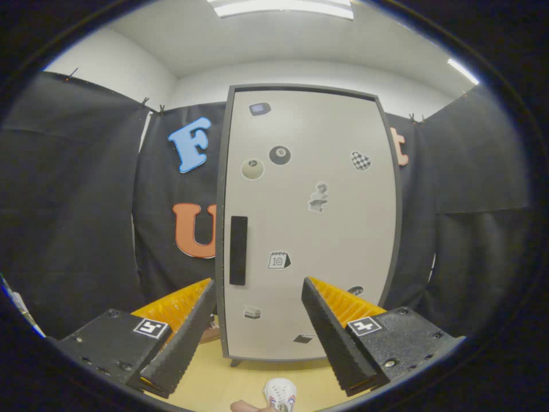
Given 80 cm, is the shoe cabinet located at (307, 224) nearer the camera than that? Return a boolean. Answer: True
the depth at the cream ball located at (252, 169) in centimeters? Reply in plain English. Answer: Approximately 36.0 cm.
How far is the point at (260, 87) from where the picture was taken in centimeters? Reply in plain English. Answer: 35.5 cm, roughly.
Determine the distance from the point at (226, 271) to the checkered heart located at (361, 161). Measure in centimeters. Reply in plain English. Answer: Looks like 37.8 cm.
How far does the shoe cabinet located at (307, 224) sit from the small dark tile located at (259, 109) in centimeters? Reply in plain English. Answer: Roughly 29.9 cm.
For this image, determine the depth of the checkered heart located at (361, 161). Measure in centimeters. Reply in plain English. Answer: 34.6 cm or so.
